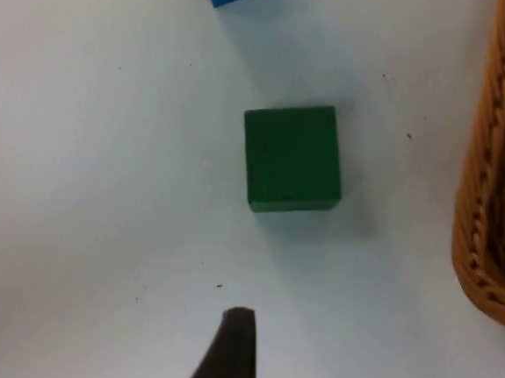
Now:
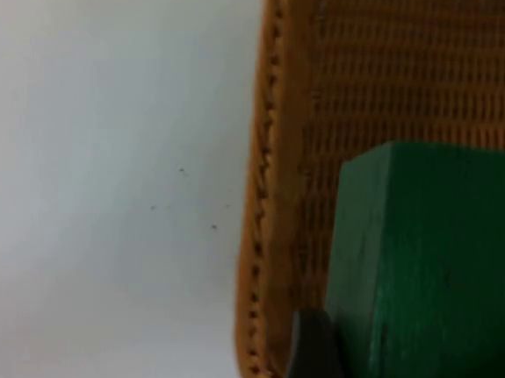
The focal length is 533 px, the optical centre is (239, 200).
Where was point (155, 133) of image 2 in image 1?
[367, 34]
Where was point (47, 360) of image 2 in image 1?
[239, 225]
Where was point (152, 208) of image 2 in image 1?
[353, 107]
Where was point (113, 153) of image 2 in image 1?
[324, 48]
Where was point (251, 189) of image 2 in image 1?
[490, 98]
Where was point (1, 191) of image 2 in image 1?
[215, 65]
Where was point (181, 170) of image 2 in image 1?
[387, 75]
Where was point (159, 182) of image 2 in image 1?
[363, 83]
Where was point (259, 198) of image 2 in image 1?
[497, 108]
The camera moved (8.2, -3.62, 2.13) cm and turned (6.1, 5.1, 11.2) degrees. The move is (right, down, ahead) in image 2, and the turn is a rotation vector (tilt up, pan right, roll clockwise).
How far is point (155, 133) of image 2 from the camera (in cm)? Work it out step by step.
Same point in image 1: (367, 34)
Lens distortion: small
With the camera's turn undone = (367, 34) rotated by (-6.1, -5.1, -11.2) degrees = (288, 80)
Parallax in x = 288 - 155 = 133 px
Pixels from centre = 288 - 239 = 49 px
Depth = (focal length * move right - pixels from centre * move ahead) / parallax = (533 * 8.2 - 49 * 2.13) / 133 = (4370.6 - 104.37) / 133 = 4266.23 / 133 = 32.1 cm
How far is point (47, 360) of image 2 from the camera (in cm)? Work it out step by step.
Same point in image 1: (239, 225)
Lens distortion: small
With the camera's turn undone = (239, 225) rotated by (-6.1, -5.1, -11.2) degrees = (202, 286)
Parallax in x = 202 - 47 = 155 px
Pixels from centre = 202 - 239 = -37 px
Depth = (focal length * move right - pixels from centre * move ahead) / parallax = (533 * 8.2 - (-37) * 2.13) / 155 = (4370.6 - (-78.81)) / 155 = 4449.41 / 155 = 28.7 cm
